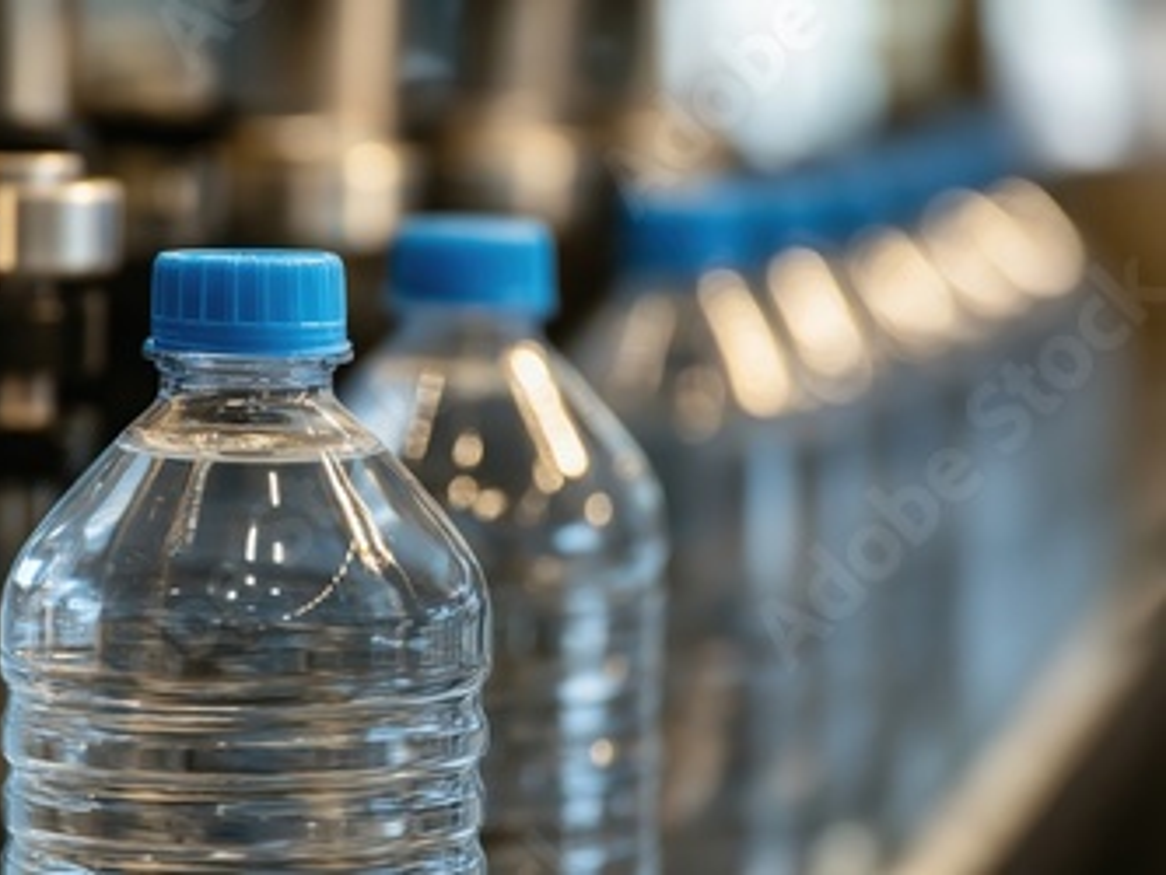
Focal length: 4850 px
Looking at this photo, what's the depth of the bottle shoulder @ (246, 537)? approximately 0.815 metres
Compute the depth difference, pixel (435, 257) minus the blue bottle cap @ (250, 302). approximately 0.195 metres
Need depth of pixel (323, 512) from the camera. approximately 0.816 metres
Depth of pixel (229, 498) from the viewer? approximately 0.820 metres
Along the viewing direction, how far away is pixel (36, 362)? approximately 0.890 metres
